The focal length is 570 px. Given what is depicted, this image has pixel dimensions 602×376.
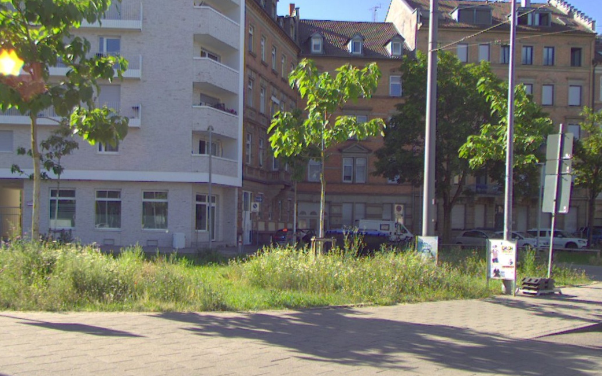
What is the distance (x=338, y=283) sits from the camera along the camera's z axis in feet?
38.0

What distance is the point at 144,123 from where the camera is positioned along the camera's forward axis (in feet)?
109

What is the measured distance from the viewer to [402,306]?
34.0 ft

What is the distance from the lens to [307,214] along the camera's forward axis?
50336 millimetres

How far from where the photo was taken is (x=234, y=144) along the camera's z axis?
37.1m

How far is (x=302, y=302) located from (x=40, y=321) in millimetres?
4510

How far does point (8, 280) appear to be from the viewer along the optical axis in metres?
8.61

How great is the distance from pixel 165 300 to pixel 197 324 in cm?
176

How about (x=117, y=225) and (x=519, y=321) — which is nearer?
(x=519, y=321)

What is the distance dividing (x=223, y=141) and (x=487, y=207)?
2677 centimetres

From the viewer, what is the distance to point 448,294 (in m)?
12.4

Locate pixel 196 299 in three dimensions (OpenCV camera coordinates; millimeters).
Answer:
(-1671, 1728, 9014)

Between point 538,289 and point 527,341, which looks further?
point 538,289

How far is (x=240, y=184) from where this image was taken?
37.0 meters

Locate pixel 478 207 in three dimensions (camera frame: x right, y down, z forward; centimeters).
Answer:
(1532, 181, 5304)

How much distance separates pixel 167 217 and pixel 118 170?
3.93 meters

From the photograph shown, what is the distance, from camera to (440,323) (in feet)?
29.3

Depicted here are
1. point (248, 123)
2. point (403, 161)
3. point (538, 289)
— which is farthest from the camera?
point (248, 123)

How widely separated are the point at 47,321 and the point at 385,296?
6414 mm

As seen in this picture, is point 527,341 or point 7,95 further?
point 7,95

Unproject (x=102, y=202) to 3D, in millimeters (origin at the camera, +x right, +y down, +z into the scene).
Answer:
(-13330, 849, 37203)

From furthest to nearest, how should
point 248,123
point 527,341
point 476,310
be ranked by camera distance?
point 248,123 > point 476,310 > point 527,341

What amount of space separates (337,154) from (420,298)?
3949 cm
